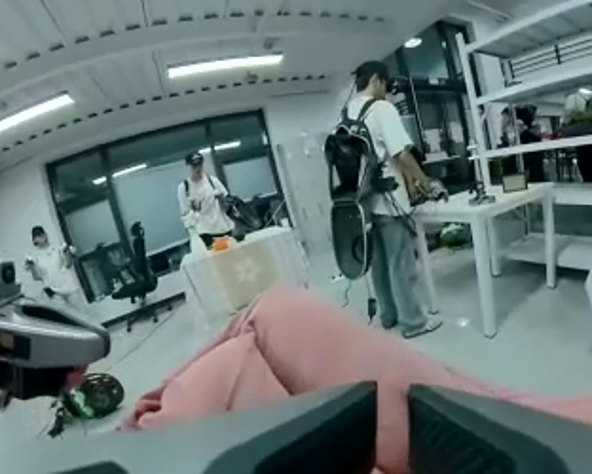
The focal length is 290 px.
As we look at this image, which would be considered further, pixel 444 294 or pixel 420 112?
pixel 420 112

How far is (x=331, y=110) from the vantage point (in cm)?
427.9

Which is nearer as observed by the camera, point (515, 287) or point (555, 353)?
point (555, 353)

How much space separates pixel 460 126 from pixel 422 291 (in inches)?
181.41

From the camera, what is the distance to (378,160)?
4.712 feet

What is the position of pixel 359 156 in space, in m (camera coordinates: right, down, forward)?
(0.315, -0.425, 1.450)

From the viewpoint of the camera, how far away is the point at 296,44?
311.2 cm

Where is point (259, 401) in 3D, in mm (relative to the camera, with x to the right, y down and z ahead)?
(-62, 226, 381)

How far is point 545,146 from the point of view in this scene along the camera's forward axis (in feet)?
4.321

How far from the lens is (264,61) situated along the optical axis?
2.780 m

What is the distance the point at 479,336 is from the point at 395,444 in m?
1.296

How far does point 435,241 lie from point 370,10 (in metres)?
2.680

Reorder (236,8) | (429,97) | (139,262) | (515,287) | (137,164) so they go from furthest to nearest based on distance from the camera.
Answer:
(429,97)
(137,164)
(139,262)
(236,8)
(515,287)

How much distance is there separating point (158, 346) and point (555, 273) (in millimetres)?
3272

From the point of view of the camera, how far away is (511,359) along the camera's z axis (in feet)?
3.458

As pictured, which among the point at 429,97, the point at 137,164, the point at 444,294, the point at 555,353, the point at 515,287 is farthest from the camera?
the point at 429,97

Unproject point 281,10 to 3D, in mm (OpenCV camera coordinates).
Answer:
(-272, -2166, 2460)

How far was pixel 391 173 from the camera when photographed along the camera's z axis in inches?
56.93

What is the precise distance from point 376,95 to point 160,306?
3.235 metres

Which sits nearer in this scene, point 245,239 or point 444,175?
point 245,239

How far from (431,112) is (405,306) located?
465.2 centimetres

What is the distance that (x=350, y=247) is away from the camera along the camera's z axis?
5.171ft

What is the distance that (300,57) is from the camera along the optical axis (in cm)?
345.5
